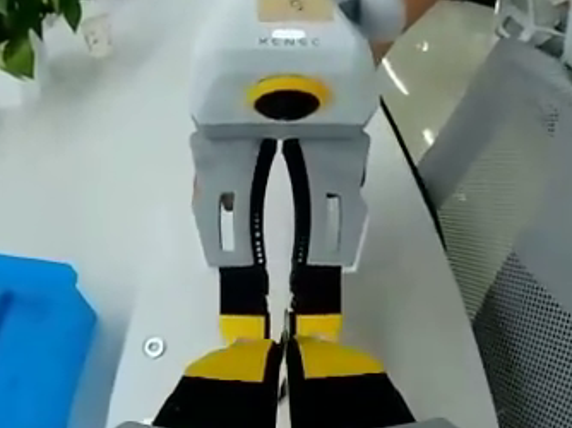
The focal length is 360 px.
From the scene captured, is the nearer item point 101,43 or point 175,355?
point 175,355

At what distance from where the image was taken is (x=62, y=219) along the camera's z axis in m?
0.312

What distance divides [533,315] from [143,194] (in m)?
0.363

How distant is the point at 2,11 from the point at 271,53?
0.471 metres

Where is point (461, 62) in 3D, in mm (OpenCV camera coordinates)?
(1405, -1167, 2445)

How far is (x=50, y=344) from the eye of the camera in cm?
21.7

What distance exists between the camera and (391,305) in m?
0.246

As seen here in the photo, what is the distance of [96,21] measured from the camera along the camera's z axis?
23.03 inches

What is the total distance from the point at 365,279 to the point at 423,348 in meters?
0.069

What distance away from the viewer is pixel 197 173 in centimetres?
16.2

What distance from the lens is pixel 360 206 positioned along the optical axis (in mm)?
161

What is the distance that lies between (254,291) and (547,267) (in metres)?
0.223

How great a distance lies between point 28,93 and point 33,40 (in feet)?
0.434

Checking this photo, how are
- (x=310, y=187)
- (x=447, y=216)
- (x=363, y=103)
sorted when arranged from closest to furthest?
1. (x=363, y=103)
2. (x=310, y=187)
3. (x=447, y=216)

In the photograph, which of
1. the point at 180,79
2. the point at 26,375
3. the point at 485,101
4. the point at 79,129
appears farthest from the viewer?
the point at 180,79

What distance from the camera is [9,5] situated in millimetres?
318

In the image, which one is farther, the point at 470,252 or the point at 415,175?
the point at 415,175

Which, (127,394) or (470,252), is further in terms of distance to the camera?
(470,252)

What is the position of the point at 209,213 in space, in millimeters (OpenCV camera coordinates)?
(-34, 0, 161)

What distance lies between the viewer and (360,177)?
0.162 meters

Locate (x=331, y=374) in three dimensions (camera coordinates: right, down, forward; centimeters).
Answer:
(1.2, 4.3, 9.1)

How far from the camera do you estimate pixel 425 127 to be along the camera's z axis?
70.84 inches

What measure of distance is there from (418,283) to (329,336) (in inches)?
5.23
